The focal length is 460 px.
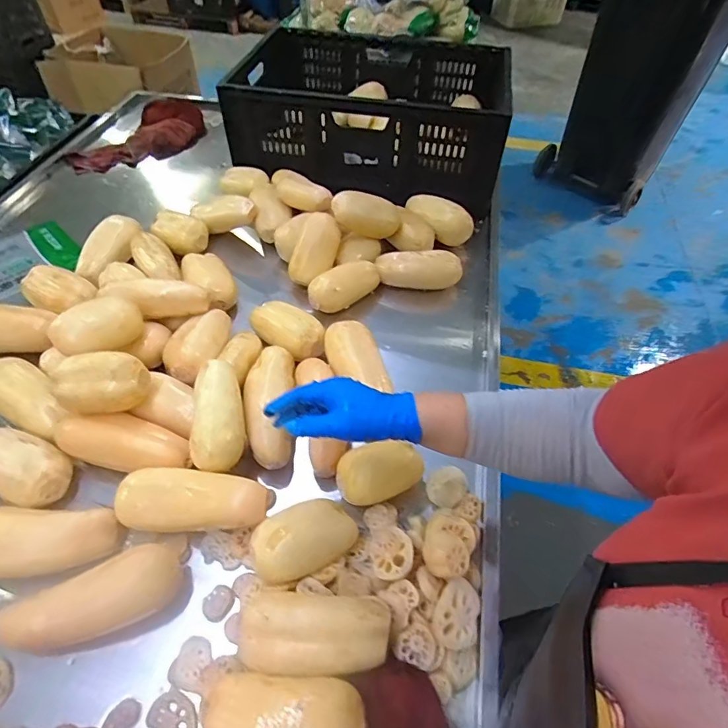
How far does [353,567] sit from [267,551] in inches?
4.14

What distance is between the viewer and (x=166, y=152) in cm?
131.1

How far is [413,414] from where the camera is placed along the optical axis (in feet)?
1.56

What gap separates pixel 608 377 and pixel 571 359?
15.8 centimetres

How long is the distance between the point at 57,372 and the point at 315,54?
1.07 metres

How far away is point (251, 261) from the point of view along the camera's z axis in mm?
999

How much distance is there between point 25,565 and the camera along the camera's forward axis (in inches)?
20.84

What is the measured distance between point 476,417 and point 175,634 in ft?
1.40

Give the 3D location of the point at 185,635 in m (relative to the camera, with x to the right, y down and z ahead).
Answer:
(-0.206, 0.314, 0.533)

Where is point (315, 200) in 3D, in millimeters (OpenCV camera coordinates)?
(-99, -333, 938)

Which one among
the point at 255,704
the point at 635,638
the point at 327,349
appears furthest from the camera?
the point at 327,349

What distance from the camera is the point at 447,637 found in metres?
0.51

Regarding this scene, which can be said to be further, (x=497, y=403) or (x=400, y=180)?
(x=400, y=180)

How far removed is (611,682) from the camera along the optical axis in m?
0.23

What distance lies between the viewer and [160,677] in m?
0.51

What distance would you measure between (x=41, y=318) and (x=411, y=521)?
691mm

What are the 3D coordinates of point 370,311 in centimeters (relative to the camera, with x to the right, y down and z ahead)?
(1.4, -10.4, 91.6)

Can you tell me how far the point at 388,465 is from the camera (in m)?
0.60

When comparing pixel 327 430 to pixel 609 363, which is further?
pixel 609 363

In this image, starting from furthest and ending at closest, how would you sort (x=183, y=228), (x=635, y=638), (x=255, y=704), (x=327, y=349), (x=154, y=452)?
1. (x=183, y=228)
2. (x=327, y=349)
3. (x=154, y=452)
4. (x=255, y=704)
5. (x=635, y=638)

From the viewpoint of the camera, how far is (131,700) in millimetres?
492

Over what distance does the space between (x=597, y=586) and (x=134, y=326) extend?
2.120ft

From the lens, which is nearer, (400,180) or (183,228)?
(183,228)
